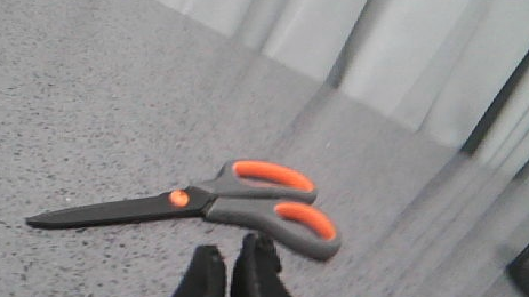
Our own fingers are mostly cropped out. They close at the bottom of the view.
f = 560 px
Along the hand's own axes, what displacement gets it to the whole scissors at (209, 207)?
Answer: 0.3 in left, 2.8 in down, 6.3 in forward
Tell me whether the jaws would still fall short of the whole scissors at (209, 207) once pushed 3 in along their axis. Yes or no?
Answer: yes
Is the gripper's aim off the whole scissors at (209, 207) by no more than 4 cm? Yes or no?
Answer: no
